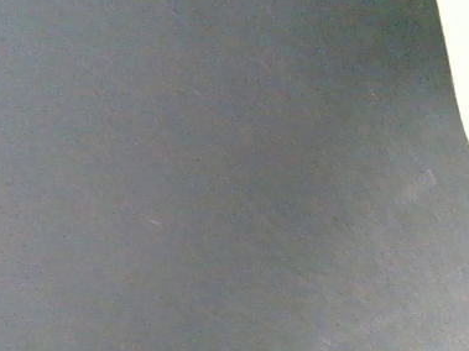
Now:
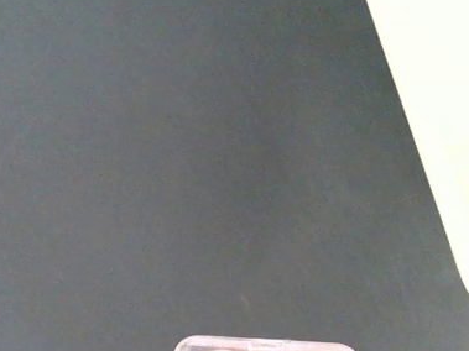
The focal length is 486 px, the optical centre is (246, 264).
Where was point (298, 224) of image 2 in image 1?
[219, 108]
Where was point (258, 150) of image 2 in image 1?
[172, 2]
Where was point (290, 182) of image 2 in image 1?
[212, 49]
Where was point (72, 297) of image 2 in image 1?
out of view
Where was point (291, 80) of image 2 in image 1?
out of view
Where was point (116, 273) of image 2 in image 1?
out of view
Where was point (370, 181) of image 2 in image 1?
[317, 48]
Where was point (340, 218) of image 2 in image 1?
[274, 100]
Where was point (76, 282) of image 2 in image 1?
out of view
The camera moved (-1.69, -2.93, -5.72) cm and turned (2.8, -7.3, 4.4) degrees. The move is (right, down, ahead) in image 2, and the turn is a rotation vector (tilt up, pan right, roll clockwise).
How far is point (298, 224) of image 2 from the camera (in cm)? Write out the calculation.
In image 1: (219, 108)
Lens distortion: small
Without the rotation = (219, 108) rotated by (-2.8, 7.3, -4.4) degrees = (270, 134)
Parallax in y = 134 − 224 = -90 px
Pixels from centre = 134 − 264 = -130 px
Depth = (focal length × move down − pixels from centre × move ahead) / parallax = (486 × (-2.93) − (-130) × (-5.72)) / (-90) = (-1423.98 − 743.6) / (-90) = -2167.58 / (-90) = 24.1 cm
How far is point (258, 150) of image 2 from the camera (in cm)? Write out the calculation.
In image 1: (172, 2)
Lens distortion: small
Without the rotation = (172, 2) rotated by (-2.8, 7.3, -4.4) degrees = (217, 39)
Parallax in y = 39 − 150 = -111 px
Pixels from centre = 39 − 264 = -225 px
Depth = (focal length × move down − pixels from centre × move ahead) / parallax = (486 × (-2.93) − (-225) × (-5.72)) / (-111) = (-1423.98 − 1287) / (-111) = -2710.98 / (-111) = 24.4 cm
